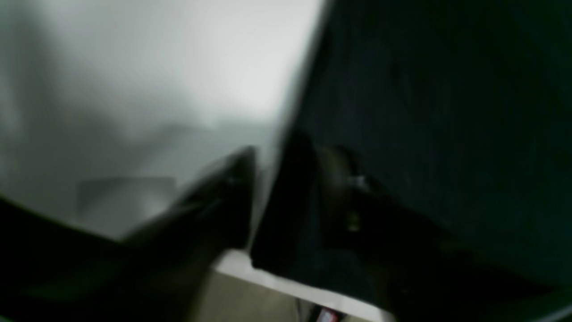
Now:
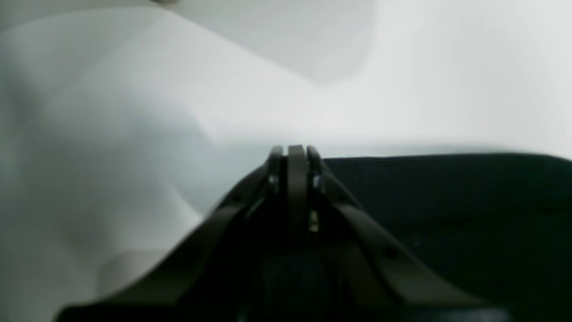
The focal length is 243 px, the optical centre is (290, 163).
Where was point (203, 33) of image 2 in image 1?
out of view
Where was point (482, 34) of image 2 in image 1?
out of view
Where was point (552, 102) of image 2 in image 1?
out of view
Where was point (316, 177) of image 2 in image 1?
on the gripper
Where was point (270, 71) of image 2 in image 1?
out of view
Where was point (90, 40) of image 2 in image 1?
out of view
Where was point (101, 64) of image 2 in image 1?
out of view
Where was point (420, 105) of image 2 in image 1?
out of view
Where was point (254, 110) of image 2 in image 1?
out of view
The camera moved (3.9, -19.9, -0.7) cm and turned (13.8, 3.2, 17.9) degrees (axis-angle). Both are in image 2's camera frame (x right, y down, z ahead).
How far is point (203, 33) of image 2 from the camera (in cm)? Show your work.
In image 1: out of view, so can't triangulate
Depth by eye ≈ 21.3 cm
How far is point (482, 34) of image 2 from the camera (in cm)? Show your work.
In image 1: out of view, so can't triangulate
Depth by eye ≈ 22.7 cm
